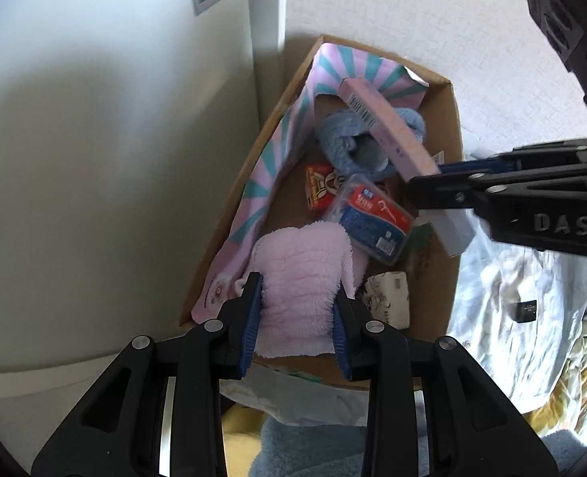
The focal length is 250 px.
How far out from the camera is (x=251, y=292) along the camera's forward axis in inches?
3.97

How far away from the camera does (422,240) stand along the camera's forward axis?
20.1 centimetres

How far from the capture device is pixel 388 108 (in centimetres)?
15.4

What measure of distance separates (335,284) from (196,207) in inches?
8.31

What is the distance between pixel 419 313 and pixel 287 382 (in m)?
0.152

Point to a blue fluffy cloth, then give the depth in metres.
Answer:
(355, 149), 0.201 metres

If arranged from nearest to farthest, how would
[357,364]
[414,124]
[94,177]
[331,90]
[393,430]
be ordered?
[393,430]
[357,364]
[94,177]
[414,124]
[331,90]

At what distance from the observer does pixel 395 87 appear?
24.3cm

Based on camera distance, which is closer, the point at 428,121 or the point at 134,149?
the point at 134,149

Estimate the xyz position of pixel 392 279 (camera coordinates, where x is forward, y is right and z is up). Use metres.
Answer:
(0.178, 0.077, -0.032)

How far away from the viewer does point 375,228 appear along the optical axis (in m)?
0.203

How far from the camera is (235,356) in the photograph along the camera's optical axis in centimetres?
6.8

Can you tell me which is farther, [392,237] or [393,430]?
[392,237]

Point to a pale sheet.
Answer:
(506, 301)

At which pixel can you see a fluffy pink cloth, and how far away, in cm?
[301,277], 10.9 cm

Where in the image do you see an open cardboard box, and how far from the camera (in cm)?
(452, 142), 19.0 cm

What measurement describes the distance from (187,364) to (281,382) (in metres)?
0.206

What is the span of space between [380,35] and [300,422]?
43.8cm

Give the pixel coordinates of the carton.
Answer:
(390, 142)

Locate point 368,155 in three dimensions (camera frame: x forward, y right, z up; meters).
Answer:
(0.201, 0.066, 0.073)

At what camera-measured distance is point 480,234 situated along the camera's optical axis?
0.275 m

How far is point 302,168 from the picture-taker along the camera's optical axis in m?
0.280
